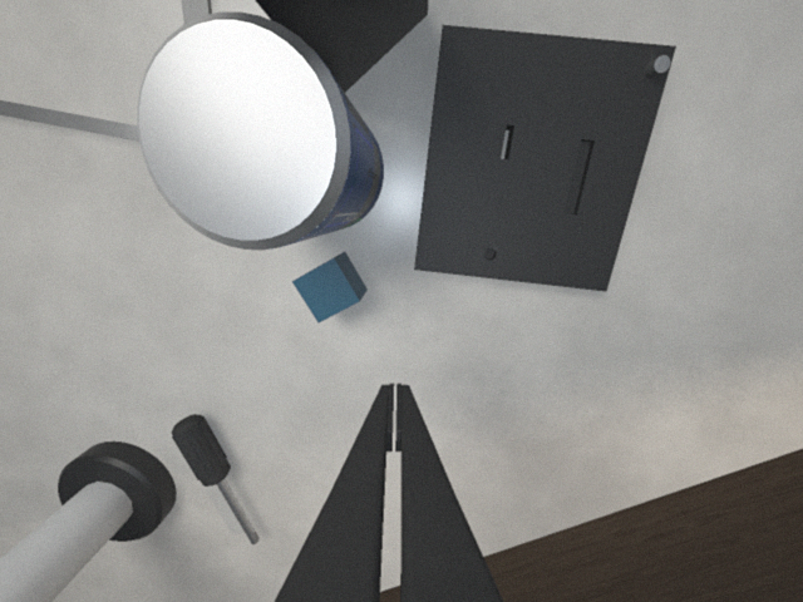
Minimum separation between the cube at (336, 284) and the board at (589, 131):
4 cm
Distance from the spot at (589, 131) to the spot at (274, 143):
17 cm
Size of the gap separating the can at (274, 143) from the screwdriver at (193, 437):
17 cm
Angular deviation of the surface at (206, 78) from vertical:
90°
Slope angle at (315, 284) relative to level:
0°
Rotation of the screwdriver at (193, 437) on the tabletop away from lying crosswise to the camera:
71°
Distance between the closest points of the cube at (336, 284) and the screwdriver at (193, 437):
14 cm
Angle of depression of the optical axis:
74°
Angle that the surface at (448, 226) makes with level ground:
0°
